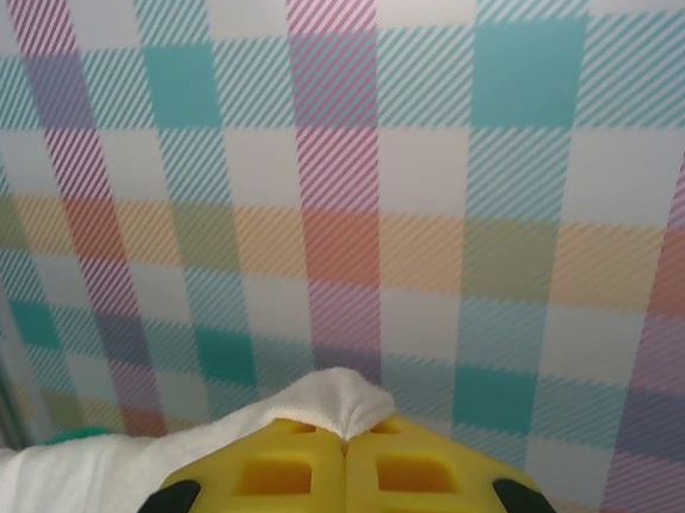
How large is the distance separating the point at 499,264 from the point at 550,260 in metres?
0.048

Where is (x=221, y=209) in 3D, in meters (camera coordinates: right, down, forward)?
(-0.143, -0.055, 0.550)

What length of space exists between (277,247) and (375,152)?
163 millimetres

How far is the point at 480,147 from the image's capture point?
43.8cm

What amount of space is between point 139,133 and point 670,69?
528mm

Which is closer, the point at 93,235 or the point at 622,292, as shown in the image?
the point at 622,292

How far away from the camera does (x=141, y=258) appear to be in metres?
0.617

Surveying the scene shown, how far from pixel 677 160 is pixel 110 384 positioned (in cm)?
79.1

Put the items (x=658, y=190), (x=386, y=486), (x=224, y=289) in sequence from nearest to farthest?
(x=386, y=486) < (x=658, y=190) < (x=224, y=289)

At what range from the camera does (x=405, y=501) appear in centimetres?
5.9

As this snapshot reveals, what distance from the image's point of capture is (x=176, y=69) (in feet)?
1.636

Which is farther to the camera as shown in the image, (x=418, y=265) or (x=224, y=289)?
(x=224, y=289)

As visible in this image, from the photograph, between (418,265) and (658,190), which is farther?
(418,265)

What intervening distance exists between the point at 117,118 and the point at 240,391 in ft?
1.277

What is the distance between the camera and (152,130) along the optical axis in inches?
21.15

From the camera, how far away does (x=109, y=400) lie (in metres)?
0.756

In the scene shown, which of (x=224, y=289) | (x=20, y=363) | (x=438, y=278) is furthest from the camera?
(x=20, y=363)

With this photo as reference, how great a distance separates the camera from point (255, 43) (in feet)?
1.517

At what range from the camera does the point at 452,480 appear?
66 millimetres

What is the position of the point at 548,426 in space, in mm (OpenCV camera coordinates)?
(233, 192, 530)

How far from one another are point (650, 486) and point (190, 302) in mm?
586

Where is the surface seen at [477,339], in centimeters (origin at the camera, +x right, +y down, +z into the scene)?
(14.8, 9.1, 51.5)

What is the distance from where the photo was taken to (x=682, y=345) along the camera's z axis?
0.453 metres
